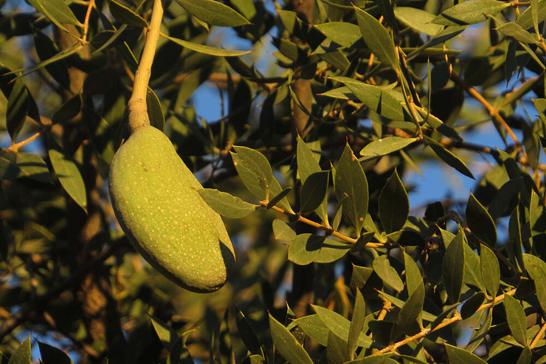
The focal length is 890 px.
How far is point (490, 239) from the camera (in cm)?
49.8
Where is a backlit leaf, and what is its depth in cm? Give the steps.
Location: (226, 203)
Edge pixels: (197, 191), (253, 212)
Span in pixels = sqrt((253 - 197)^2 + (212 - 191)^2) = 60 px
Physical span: about 3.1 cm
Depth = focal length * physical span / span in pixels = 890 * 3.1 / 60 = 46.0 cm
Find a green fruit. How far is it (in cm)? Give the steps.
Location: (168, 213)
Edge pixels: (126, 142), (214, 290)
Span in pixels = sqrt((214 - 126)^2 + (290 - 142)^2) = 172 px
Physical span: about 9.1 cm
Depth = focal length * physical span / span in pixels = 890 * 9.1 / 172 = 47.1 cm
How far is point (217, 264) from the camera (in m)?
0.478
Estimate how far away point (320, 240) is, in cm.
48.5
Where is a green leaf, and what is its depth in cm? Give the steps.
Location: (352, 189)
Edge pixels: (346, 145), (359, 234)
Span in pixels = sqrt((359 - 346)^2 + (234 - 145)^2) = 90 px
Physical span: about 4.9 cm
Depth = focal length * physical span / span in pixels = 890 * 4.9 / 90 = 48.5 cm
